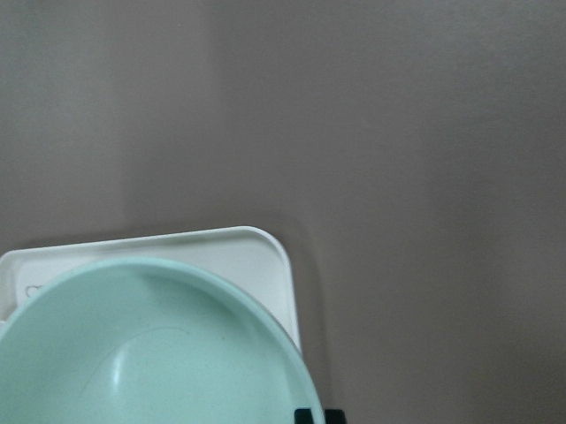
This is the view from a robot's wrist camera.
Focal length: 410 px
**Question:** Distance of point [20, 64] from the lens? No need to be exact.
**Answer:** Roughly 39 cm.

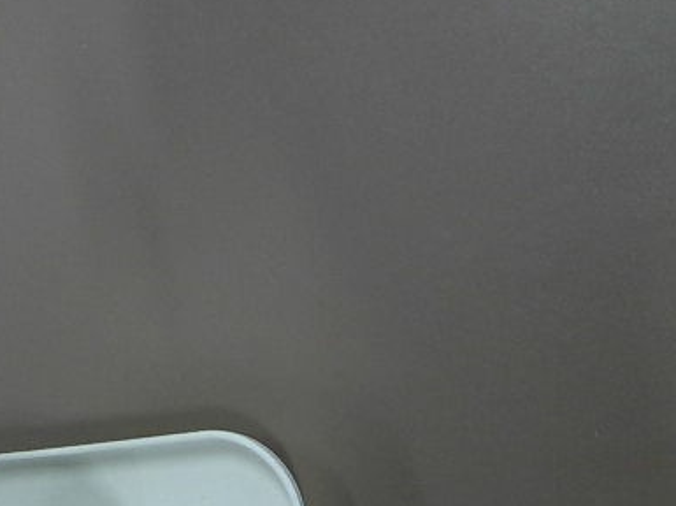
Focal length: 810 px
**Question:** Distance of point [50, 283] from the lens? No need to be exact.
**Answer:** Roughly 34 cm.

